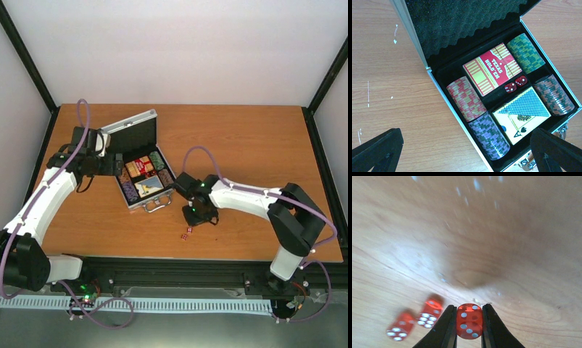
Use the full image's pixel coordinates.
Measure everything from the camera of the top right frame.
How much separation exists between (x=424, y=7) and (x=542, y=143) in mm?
115

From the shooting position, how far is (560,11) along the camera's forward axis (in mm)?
327

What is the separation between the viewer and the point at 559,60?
30.4cm

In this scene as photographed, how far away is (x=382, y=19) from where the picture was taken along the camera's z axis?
271 mm

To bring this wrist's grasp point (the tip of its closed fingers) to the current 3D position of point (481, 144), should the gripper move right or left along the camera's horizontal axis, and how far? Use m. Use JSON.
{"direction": "right", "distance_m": 0.025}

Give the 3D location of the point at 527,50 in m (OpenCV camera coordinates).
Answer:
(0.110, -0.065, 0.250)

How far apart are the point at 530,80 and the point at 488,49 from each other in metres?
0.100

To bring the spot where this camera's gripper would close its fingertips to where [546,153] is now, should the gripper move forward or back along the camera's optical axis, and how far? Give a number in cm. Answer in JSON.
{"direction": "back", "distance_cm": 1.7}

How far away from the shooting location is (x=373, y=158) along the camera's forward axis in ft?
0.220

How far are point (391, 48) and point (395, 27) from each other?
0.044 metres

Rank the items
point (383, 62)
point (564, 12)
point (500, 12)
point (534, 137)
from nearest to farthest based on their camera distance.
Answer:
1. point (534, 137)
2. point (500, 12)
3. point (383, 62)
4. point (564, 12)

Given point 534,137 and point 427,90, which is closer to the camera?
point 534,137

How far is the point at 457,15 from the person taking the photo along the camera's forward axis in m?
0.140

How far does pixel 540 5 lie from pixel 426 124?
1.183ft

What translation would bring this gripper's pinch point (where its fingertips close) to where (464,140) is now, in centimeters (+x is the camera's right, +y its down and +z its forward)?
(-0.2, 6.2, 15.7)

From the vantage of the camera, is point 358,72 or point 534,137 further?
point 358,72

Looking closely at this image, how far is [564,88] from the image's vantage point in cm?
26.0

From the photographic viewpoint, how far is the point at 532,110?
249 mm

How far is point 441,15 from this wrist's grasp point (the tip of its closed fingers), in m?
0.101

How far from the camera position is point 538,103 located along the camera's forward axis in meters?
0.253

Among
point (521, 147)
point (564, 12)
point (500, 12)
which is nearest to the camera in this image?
point (500, 12)

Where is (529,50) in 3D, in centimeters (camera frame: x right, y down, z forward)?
(11.4, -6.5, 24.9)

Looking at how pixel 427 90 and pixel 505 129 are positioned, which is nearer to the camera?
pixel 505 129

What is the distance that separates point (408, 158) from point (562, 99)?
0.282 meters

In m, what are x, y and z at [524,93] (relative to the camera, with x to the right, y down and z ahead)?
(0.106, 0.012, 0.254)

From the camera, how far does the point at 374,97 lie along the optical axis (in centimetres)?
24.6
